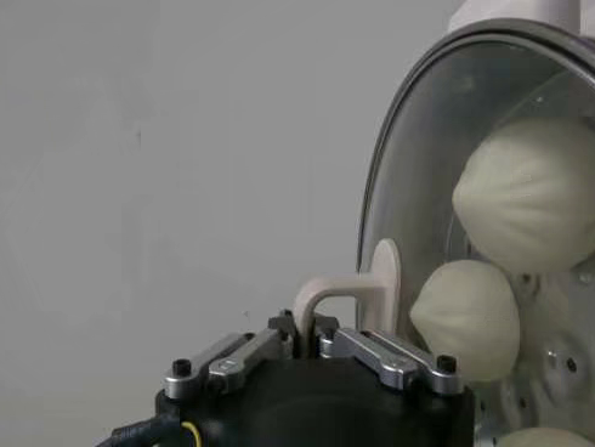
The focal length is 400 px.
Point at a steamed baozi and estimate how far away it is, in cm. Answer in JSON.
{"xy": [537, 185], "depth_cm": 16.7}
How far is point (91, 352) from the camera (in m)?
0.51
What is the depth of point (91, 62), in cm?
48.3
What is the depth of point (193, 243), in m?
0.51
